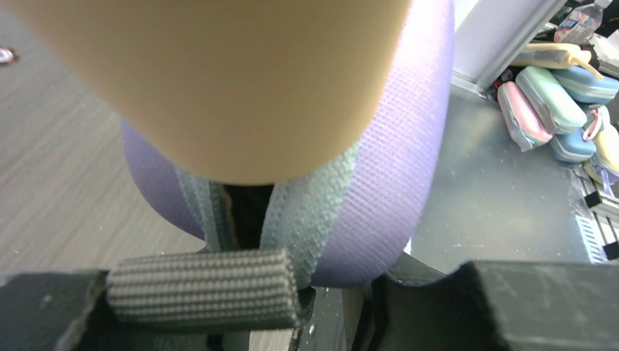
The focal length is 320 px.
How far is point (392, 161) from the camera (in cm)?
7.4
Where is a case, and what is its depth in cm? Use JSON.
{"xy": [561, 115], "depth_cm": 62.7}
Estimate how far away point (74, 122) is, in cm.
43.2
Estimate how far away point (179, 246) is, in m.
0.376
